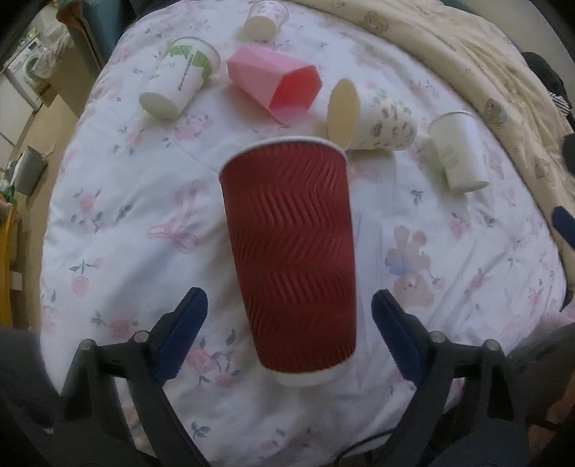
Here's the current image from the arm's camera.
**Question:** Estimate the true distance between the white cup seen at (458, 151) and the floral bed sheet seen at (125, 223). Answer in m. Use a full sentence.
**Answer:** distance from the white cup seen at (458, 151) to the floral bed sheet seen at (125, 223) is roughly 0.335 meters

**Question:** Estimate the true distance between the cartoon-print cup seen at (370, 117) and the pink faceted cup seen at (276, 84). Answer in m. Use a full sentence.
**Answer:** distance from the cartoon-print cup seen at (370, 117) to the pink faceted cup seen at (276, 84) is roughly 0.082 meters

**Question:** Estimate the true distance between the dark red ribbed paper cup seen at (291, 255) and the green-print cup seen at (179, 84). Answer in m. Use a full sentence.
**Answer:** distance from the dark red ribbed paper cup seen at (291, 255) to the green-print cup seen at (179, 84) is roughly 0.194 meters

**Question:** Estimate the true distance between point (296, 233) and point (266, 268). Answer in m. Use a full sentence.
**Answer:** distance from point (296, 233) to point (266, 268) is roughly 0.022 meters

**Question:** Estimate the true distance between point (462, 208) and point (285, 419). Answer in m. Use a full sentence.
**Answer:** distance from point (462, 208) to point (285, 419) is roughly 0.278 meters

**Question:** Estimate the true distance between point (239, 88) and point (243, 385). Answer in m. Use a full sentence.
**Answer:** distance from point (239, 88) to point (243, 385) is roughly 0.291 meters

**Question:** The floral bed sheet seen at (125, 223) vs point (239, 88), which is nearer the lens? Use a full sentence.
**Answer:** Looking at the floral bed sheet seen at (125, 223) and point (239, 88), the camera sits closer to the floral bed sheet seen at (125, 223).

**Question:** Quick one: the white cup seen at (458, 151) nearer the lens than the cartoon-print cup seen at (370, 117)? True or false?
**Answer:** false

